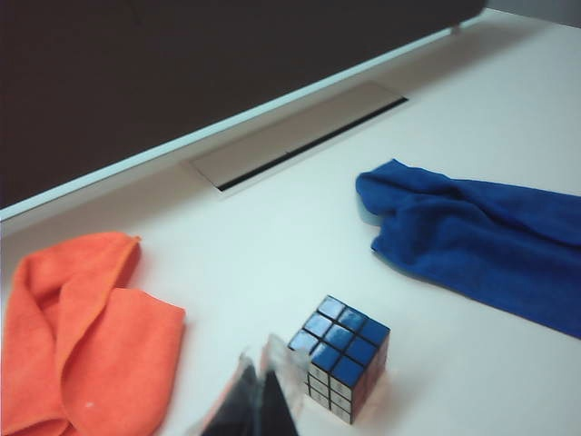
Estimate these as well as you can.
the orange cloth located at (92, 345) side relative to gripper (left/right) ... Left
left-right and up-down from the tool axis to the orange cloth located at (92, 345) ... Left 17.2 cm, then down 19.3 cm
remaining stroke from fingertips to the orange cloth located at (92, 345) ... 19.7 cm
